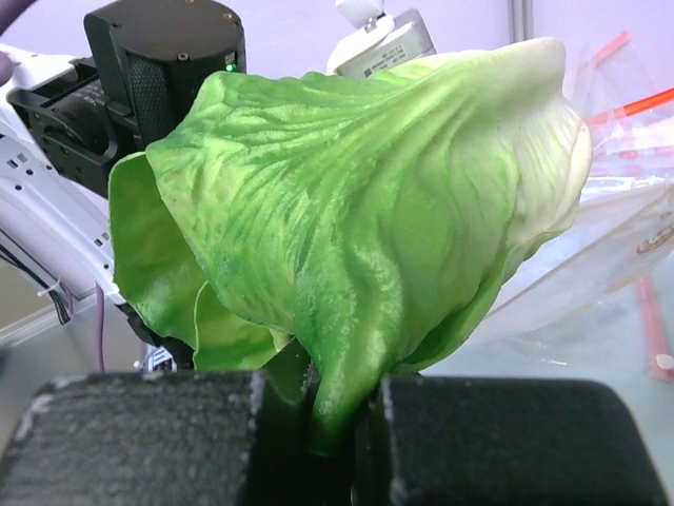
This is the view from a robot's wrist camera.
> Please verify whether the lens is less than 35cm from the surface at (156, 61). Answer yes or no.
Yes
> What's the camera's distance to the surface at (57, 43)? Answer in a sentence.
The camera is 58.2cm from the surface at (57, 43).
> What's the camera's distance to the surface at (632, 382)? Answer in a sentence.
It's roughly 35.8cm from the lens.
